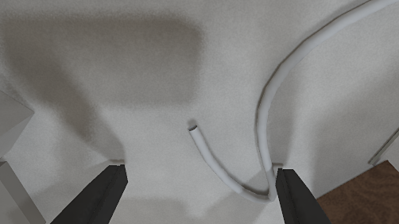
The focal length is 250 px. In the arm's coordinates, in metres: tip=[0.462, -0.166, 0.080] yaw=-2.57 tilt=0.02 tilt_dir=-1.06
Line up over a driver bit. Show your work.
Driver bit: pixel (393, 139)
Where the gripper would land: (202, 164)
Error right in the picture ≈ 0.103 m
Error up in the picture ≈ 0.023 m
Picture right, in the arm's axes = (cos(yaw), sin(yaw)) = (cos(-2.57), sin(-2.57)) = (-0.841, -0.541)
Picture up, in the arm's axes = (-sin(yaw), cos(yaw)) = (0.541, -0.841)
Move = error right × picture right + error up × picture up = 0.103 × (-0.841, -0.541) + 0.023 × (0.541, -0.841) = (-0.074, -0.075) m
Goal = tip + move = (0.462, -0.166) + (-0.074, -0.075) = (0.388, -0.241) m
Distance to move = √((-0.074)² + (-0.075)²) = 0.105 m
Lined up before moving (within 0.02 m)? 0.105 ≥ 0.02, so no
